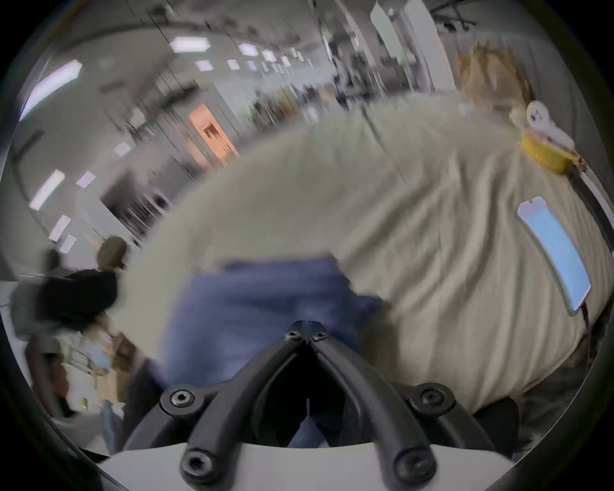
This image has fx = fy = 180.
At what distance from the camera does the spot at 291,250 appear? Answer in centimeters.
I'd estimate 24 cm.
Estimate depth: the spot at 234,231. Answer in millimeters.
Close to 345 mm.
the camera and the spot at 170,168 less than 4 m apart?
Yep
